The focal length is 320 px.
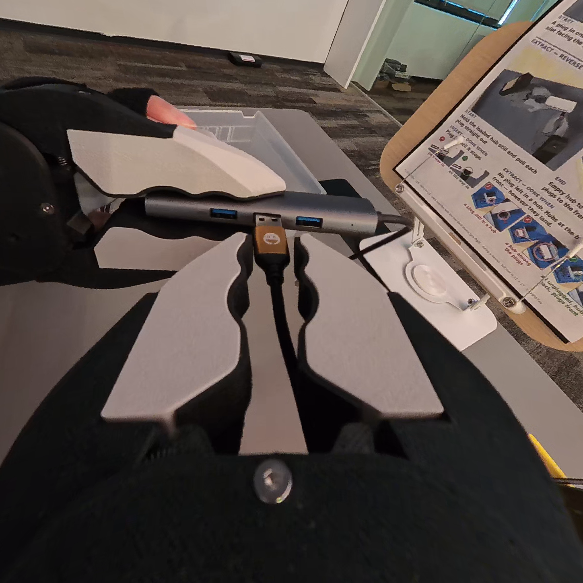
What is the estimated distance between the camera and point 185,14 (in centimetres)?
218.0

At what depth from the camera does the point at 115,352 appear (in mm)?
77

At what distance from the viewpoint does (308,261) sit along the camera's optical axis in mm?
109

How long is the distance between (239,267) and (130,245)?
0.254 feet

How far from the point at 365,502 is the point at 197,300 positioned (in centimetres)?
6.2

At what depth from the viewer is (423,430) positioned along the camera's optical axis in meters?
0.066

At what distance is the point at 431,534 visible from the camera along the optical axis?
0.164ft

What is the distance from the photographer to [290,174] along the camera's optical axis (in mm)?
484

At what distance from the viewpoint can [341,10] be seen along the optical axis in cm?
276.6

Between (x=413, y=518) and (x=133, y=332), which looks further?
(x=133, y=332)

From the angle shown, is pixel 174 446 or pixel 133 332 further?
pixel 133 332

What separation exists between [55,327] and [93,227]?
0.775 ft

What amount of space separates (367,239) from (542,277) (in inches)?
10.33

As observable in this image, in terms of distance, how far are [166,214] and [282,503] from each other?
126 mm

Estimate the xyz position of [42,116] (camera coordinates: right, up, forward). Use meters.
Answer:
(-0.095, 0.068, 0.112)

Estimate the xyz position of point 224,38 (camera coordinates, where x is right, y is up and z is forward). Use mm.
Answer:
(-569, 2137, 2447)

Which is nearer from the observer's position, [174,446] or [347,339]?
[174,446]

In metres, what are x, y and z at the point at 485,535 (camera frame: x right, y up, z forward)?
(0.026, -0.033, 0.050)

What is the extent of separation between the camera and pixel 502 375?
50.7cm

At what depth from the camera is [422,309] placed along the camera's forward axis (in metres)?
0.523

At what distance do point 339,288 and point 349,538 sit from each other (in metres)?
0.061
